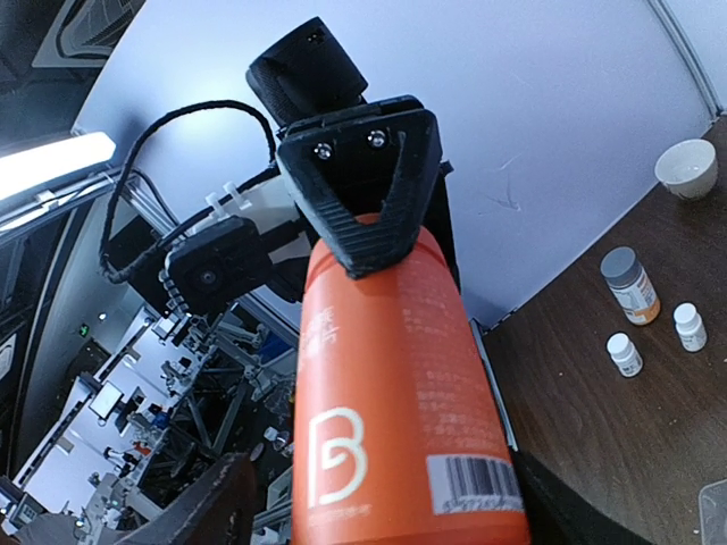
> Based on the image, should the gripper go left or right to retreat from the white bottle near [621, 351]?
left
> Is 30 cm forward too short, in the sense that the gripper's fingertips would stop short of the white bottle near [621, 351]? (yes/no)
no
> In the wrist camera image, does the white bottle near [621, 351] need to be moved right or left to be at the orange bottle near [402, 460]?
left
> Does sliding the white bottle near [621, 351] across to the orange bottle near [402, 460] bring it closer to the camera or take it farther from the camera?
closer
